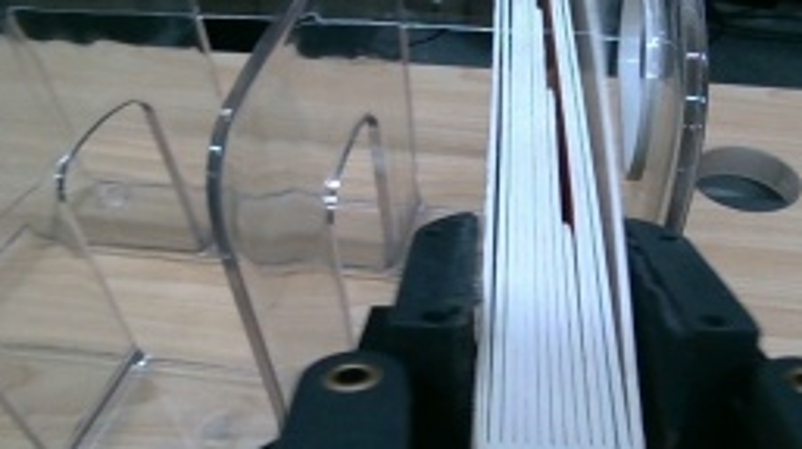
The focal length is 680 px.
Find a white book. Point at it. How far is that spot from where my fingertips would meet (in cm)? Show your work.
Where the fingertips would meet: at (542, 291), depth ≈ 11.2 cm
White book: at (557, 347), depth ≈ 8.2 cm
Ahead = object depth - fingertip depth = 8.2 - 11.2 = -3.0 cm
Right of the fingertips ≈ -0.1 cm
Down from the fingertips ≈ 0.5 cm
Straight-line distance = sqrt(ahead^2 + right^2 + down^2) = sqrt((-3.0)^2 + (-0.1)^2 + 0.5^2) = 3.0 cm
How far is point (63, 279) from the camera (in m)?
0.194
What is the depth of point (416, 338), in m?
0.077
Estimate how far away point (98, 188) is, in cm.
30.8
